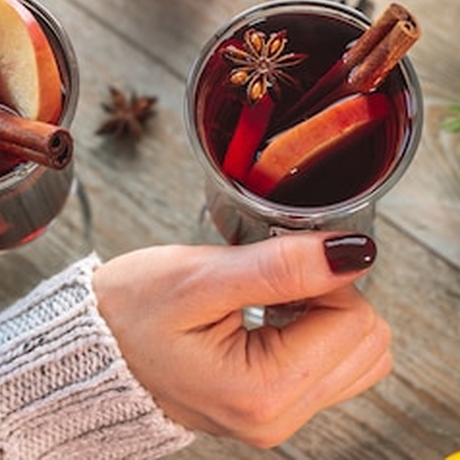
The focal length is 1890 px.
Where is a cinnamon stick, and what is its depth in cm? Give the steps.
Location: (362, 62)
Endpoints: (283, 126), (414, 18)
Span in the image = sqrt((414 - 283)^2 + (126 - 18)^2) = 170 px
Physical span ≈ 5.7 cm
Depth = focal length * physical span / span in the image = 1890 * 5.7 / 170 = 63.4 cm
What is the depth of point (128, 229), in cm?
81.3
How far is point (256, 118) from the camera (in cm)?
66.5
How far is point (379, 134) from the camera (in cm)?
65.6
